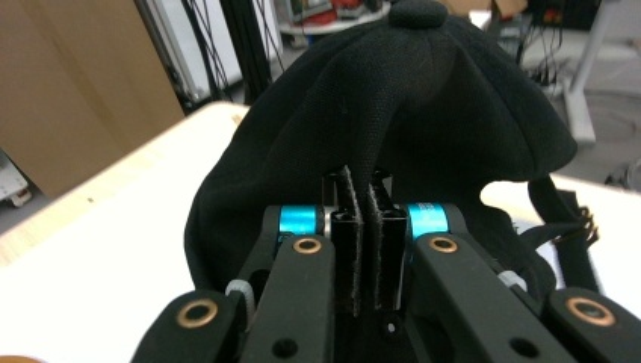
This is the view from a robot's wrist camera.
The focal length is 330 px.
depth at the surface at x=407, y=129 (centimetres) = 13.4
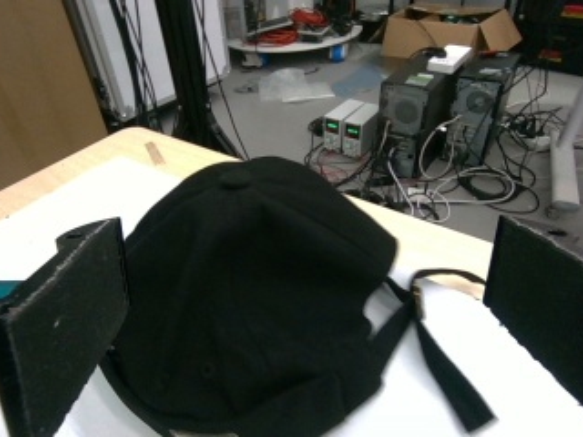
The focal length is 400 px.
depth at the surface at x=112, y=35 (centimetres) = 160.3
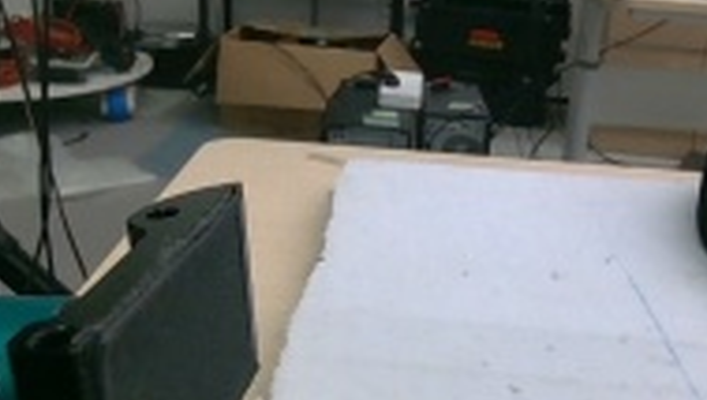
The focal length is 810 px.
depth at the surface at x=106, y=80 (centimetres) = 273.3
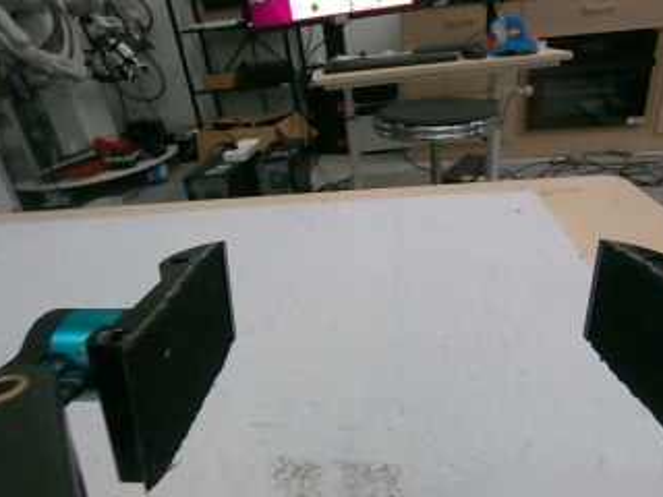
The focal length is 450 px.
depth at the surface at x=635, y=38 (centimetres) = 214.4
